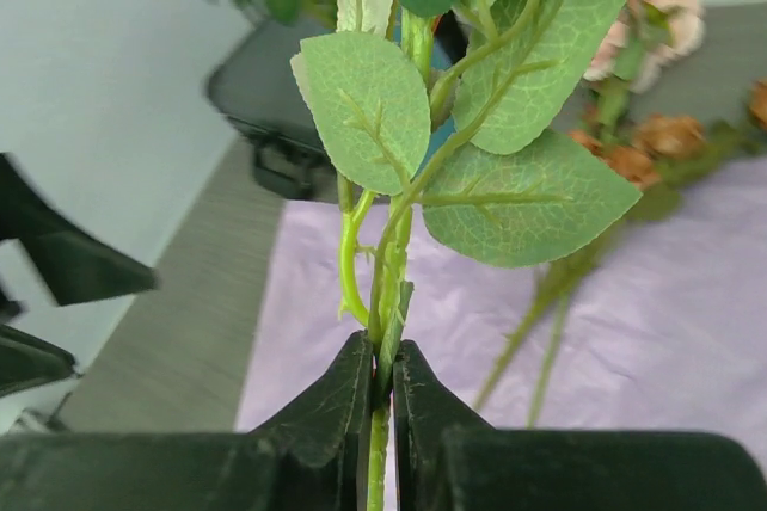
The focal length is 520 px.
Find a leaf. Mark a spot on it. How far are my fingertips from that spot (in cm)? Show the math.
Where the fingertips would meet: at (382, 346), depth ≈ 14.9 cm
Leaf: at (522, 205), depth ≈ 11.0 cm
Forward = object depth - fingertip depth = 11.0 - 14.9 = -3.9 cm
Right of the fingertips ≈ 3.1 cm
Down from the fingertips ≈ -3.4 cm
Distance = √(forward² + right² + down²) = √((-3.9)² + 3.1² + (-3.4)²) = 6.0 cm
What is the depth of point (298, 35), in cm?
67.4
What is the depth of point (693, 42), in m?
0.486
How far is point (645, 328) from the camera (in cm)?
39.8
